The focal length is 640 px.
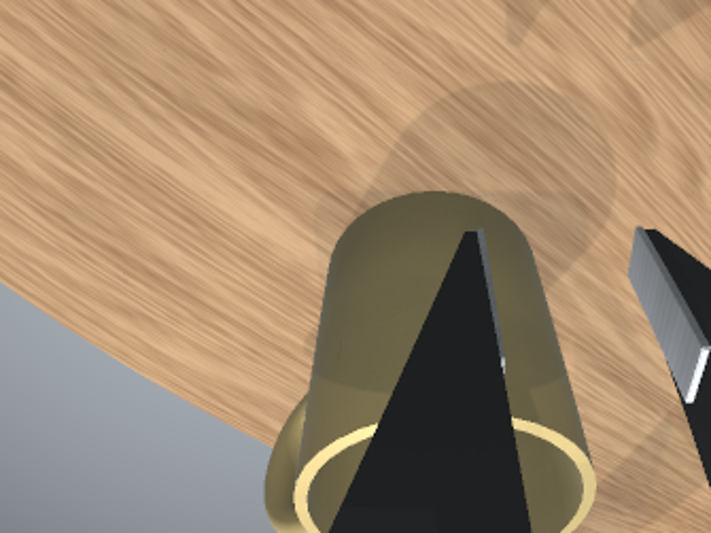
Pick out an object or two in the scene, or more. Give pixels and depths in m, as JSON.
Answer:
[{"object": "mug", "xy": [374, 349], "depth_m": 0.144}]

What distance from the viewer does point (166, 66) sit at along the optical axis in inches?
7.02

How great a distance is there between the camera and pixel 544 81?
173 millimetres

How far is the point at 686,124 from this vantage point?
17.6cm

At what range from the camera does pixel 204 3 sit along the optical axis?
0.167m

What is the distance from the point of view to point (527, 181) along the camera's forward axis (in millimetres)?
192

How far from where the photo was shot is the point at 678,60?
164mm

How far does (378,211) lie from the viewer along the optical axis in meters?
0.196

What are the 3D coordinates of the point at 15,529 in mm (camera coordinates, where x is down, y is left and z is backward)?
(997, 1291, -2059)

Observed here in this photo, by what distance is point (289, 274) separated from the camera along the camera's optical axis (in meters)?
0.218

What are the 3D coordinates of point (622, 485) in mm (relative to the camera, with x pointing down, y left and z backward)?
(109, -126, -281)
